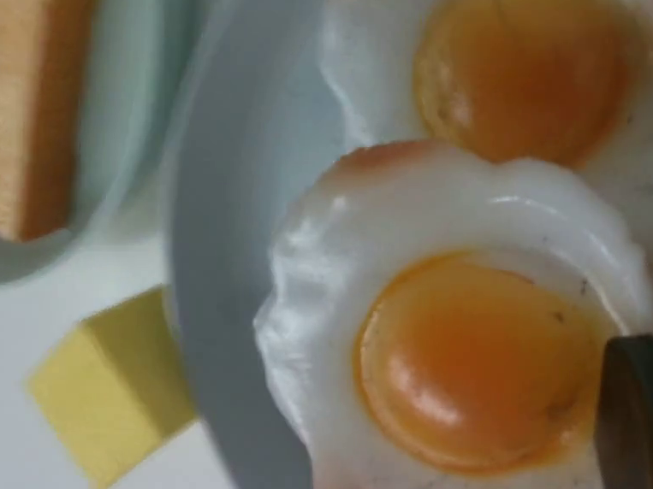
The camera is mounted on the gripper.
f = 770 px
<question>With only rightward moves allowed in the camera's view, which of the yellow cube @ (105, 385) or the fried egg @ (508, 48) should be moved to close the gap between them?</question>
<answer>The yellow cube.</answer>
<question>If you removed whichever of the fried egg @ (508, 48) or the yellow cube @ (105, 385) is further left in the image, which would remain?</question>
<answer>The fried egg.</answer>
